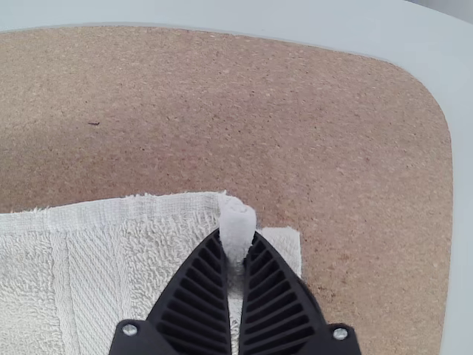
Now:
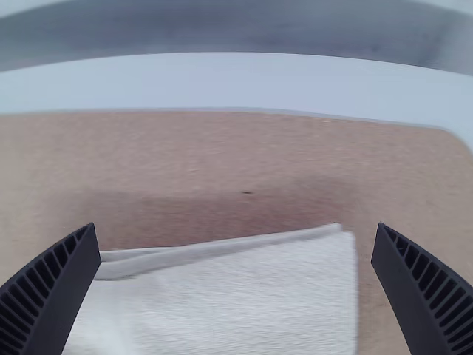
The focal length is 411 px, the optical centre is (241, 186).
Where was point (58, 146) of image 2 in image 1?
out of view
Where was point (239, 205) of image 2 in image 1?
[80, 140]
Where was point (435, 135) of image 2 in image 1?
[379, 69]
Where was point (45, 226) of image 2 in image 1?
out of view
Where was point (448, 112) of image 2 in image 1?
[400, 44]
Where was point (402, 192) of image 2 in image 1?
[321, 138]
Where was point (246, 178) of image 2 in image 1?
[95, 105]
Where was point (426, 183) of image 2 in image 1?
[362, 130]
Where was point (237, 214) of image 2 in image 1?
[76, 152]
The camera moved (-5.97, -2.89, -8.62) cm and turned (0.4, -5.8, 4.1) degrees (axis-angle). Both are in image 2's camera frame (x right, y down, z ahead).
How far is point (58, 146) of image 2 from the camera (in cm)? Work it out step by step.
Match in image 1: out of view, so can't triangulate
Estimated depth ≈ 30.4 cm
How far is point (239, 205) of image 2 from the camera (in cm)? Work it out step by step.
Match in image 1: (80, 140)
Lens distortion: too large to triangulate
Estimated depth ≈ 27.8 cm
